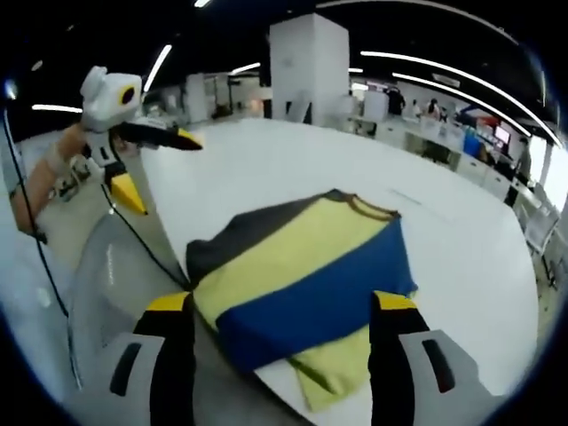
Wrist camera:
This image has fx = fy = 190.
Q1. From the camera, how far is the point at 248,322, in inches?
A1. around 8.1 inches

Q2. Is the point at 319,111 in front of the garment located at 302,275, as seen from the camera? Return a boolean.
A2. false

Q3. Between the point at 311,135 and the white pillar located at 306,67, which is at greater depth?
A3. the white pillar located at 306,67

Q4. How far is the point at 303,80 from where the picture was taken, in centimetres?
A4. around 240.2 centimetres

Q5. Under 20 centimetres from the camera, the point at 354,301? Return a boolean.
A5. false

